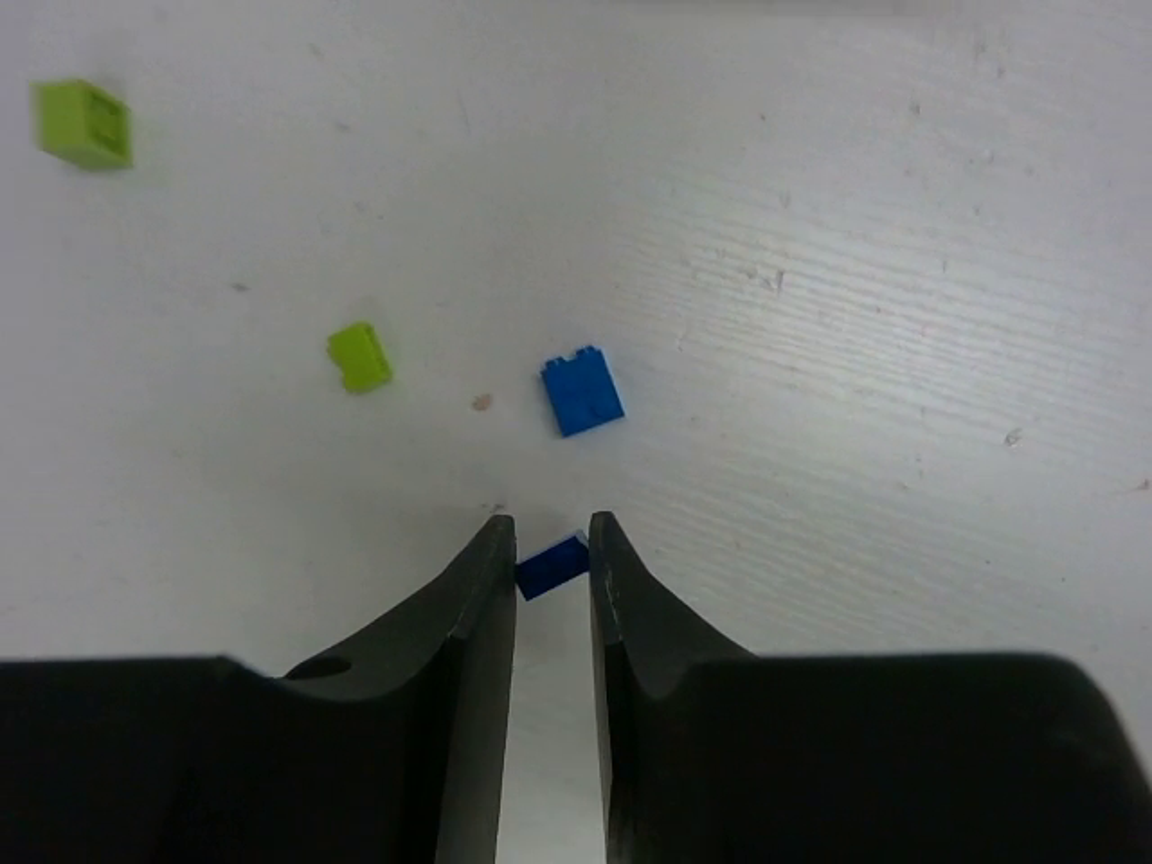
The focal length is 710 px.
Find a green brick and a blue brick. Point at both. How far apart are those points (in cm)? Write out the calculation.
Green brick: pixel (81, 121), depth ~ 17.0 cm
Blue brick: pixel (578, 382), depth ~ 17.2 cm
Difference in the image plane ~ 13.6 cm
Depth difference = 17.2 - 17.0 = 0.2 cm
Total distance = sqrt(difference in the image plane**2 + depth difference**2) = sqrt(13.6**2 + 0.2**2) = 13.6 cm
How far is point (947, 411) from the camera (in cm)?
17.2
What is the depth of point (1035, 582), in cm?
17.2
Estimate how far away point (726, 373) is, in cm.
17.6
